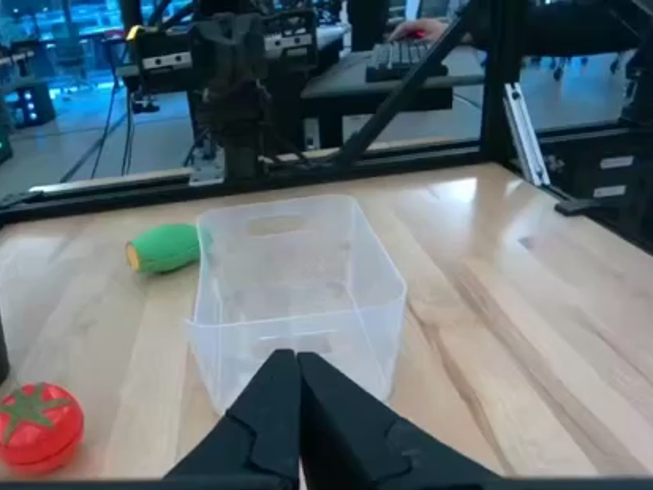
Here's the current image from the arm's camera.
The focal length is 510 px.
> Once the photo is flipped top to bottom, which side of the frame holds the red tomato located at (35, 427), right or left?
Left
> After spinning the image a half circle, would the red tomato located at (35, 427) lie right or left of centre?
Right
